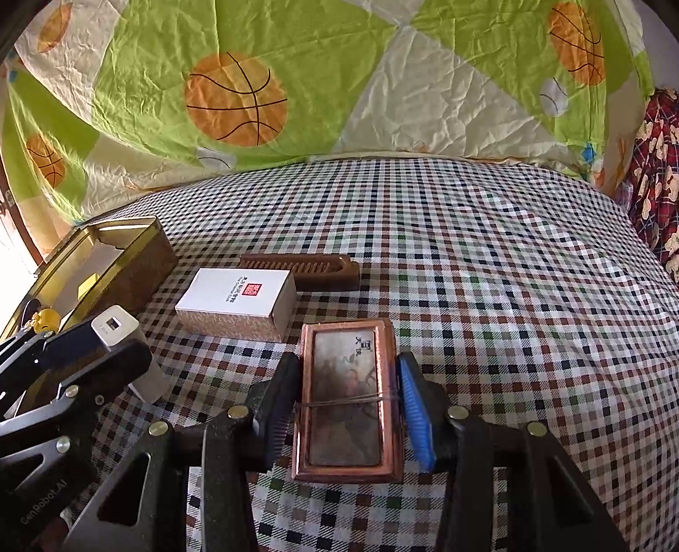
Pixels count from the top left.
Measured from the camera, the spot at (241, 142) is 14.1 inches away.
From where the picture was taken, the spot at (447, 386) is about 5.2 inches away.
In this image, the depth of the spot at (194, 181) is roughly 16.9 inches.
